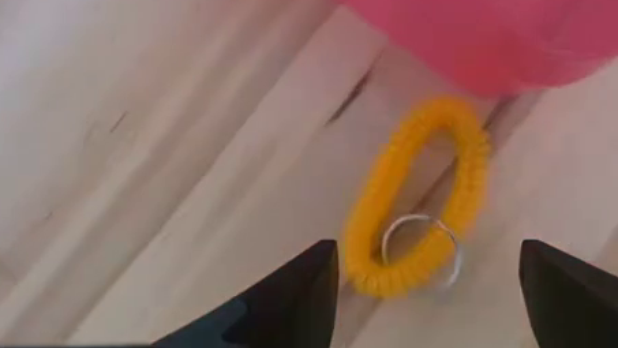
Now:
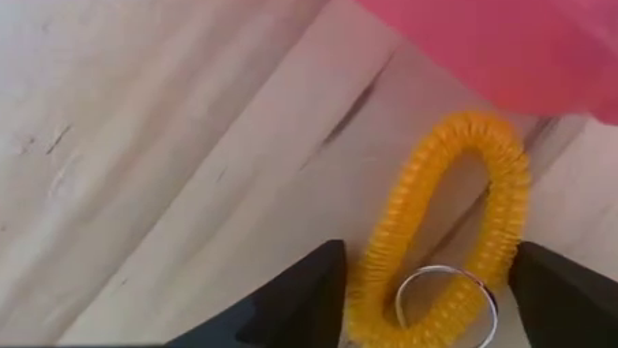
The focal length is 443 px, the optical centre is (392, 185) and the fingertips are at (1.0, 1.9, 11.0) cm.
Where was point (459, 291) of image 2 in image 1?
[433, 237]
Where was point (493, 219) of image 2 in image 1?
[460, 180]
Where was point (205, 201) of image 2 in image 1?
[233, 173]
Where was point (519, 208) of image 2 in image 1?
[481, 171]
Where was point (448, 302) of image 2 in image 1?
[424, 246]
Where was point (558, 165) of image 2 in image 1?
[517, 133]
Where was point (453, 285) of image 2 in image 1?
[428, 233]
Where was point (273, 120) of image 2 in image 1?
[289, 106]
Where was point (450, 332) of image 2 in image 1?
[425, 270]
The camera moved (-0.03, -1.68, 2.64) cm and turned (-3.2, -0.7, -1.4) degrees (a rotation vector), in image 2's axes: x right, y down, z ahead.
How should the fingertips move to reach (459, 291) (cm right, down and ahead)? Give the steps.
Match in image 1: (433, 237)
Lens distortion: small
With the camera's turn undone = (433, 237) rotated by (3.2, 0.7, 1.4) degrees = (437, 213)
Parallax in y = 213 - 291 = -78 px
Pixels from centre = 213 - 185 = 28 px
Depth = (focal length * move down - pixels from centre * move ahead) / parallax = (443 * (-1.68) - 28 * 2.64) / (-78) = (-744.24 - 73.92) / (-78) = -818.16 / (-78) = 10.5 cm
Right of the camera = (x - centre x) * depth / focal length = (459 - 392) * 10.5 / 443 = 1.6 cm
Down from the camera = (y - centre y) * depth / focal length = (291 - 185) * 10.5 / 443 = 2.5 cm
Offset = (right, down, depth) - fingertips = (1.6, 2.5, 10.5) - (1.0, 1.9, 11.0) = (0.6, 0.6, -0.5) cm
Would the fingertips close on that exact spot? yes
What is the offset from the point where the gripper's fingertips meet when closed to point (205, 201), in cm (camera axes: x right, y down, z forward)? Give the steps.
Match in image 1: (233, 173)
Lens distortion: small
With the camera's turn undone = (233, 173) rotated by (3.2, 0.7, 1.4) degrees = (239, 144)
Parallax in y = 144 - 201 = -57 px
Pixels from centre = 144 - 185 = -41 px
Depth = (focal length * move down - pixels from centre * move ahead) / parallax = (443 * (-1.68) - (-41) * 2.64) / (-57) = (-744.24 - (-108.24)) / (-57) = -636 / (-57) = 11.2 cm
Right of the camera = (x - centre x) * depth / focal length = (205 - 392) * 11.2 / 443 = -4.7 cm
Down from the camera = (y - centre y) * depth / focal length = (201 - 185) * 11.2 / 443 = 0.4 cm
Offset = (right, down, depth) - fingertips = (-4.7, 0.4, 11.2) - (1.0, 1.9, 11.0) = (-5.7, -1.5, 0.2) cm
Would the fingertips close on that exact spot? no
